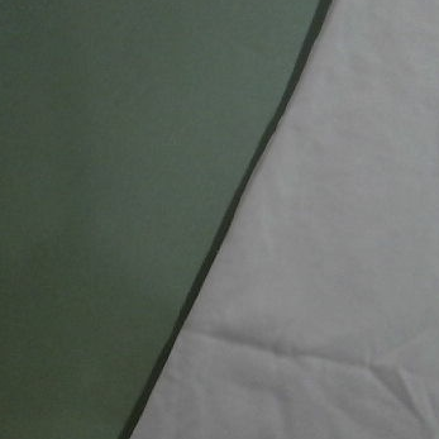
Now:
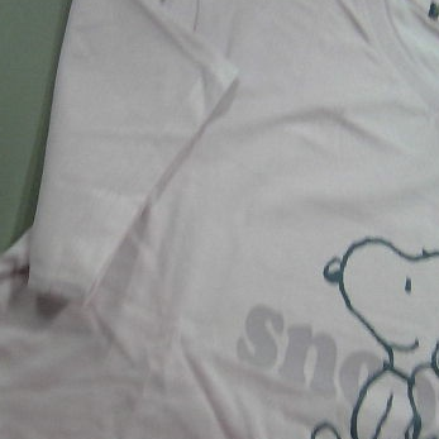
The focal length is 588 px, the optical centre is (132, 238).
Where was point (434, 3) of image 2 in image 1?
out of view
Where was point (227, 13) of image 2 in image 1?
out of view
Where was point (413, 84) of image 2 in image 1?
out of view
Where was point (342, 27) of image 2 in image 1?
out of view
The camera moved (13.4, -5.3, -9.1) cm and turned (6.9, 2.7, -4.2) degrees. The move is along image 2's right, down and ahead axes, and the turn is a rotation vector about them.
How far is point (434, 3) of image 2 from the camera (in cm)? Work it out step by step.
Match in image 1: out of view, so can't triangulate
Depth ≈ 42.1 cm
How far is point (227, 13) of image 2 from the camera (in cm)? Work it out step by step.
Match in image 1: out of view, so can't triangulate
Depth ≈ 37.3 cm
